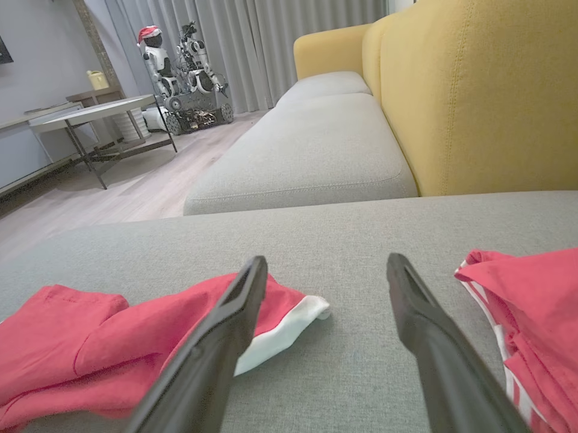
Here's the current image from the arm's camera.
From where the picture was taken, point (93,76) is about 2907 mm away.
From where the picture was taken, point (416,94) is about 660 mm away.
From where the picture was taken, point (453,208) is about 395 mm away.
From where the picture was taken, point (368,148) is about 744 mm away.
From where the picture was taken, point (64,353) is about 227 mm away.
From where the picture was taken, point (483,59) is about 442 mm away.
